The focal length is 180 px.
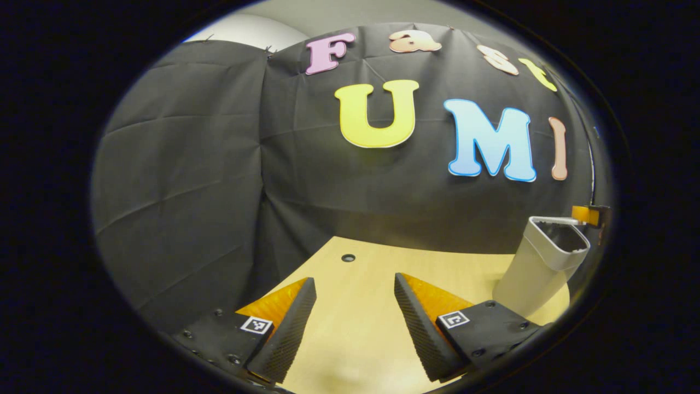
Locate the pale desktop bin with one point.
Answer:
(539, 268)

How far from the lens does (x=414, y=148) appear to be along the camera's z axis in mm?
629

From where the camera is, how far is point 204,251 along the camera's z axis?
59.3 centimetres

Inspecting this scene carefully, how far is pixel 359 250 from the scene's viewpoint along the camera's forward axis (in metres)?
0.779

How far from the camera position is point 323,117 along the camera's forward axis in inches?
28.83

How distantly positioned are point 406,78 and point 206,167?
3.325 feet

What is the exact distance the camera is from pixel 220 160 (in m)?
0.679

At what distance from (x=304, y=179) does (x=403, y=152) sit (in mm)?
487

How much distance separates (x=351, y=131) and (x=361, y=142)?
0.070 meters

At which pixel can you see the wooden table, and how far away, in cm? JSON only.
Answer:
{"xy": [356, 323], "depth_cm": 38.4}

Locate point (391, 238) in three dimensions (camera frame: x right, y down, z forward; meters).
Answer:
(0.199, 0.200, 0.779)

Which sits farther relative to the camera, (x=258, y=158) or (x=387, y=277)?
(x=258, y=158)

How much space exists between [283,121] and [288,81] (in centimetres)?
29.5

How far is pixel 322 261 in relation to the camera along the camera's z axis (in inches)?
27.65

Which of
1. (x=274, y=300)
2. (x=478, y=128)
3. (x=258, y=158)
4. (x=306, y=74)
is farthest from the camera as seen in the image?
(x=258, y=158)

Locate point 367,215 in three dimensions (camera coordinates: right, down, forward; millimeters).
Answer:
(84, 79, 784)

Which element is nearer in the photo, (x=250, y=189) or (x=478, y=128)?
(x=478, y=128)

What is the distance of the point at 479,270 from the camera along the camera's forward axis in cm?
52.9

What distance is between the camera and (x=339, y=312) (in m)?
0.432
